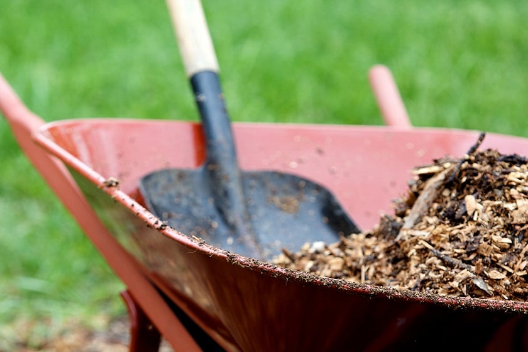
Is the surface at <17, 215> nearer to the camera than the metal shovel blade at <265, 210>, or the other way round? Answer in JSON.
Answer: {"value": "metal shovel blade at <265, 210>"}
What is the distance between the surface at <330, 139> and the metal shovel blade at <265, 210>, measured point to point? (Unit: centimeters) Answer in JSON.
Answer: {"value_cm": 11.6}
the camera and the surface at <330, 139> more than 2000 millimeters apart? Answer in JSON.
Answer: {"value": false}
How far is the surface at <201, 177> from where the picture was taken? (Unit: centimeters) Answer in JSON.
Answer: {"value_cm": 114.1}
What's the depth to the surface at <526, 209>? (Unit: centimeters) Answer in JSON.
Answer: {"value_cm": 89.4}
